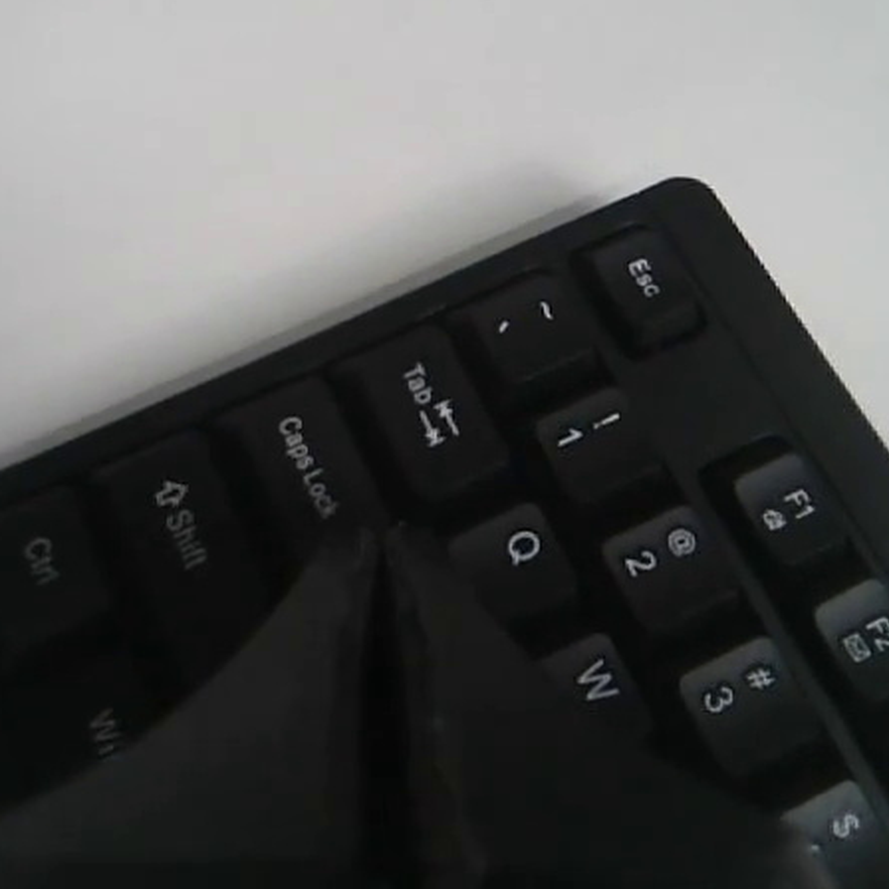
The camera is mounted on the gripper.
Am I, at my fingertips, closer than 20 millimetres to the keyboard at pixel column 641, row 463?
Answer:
no
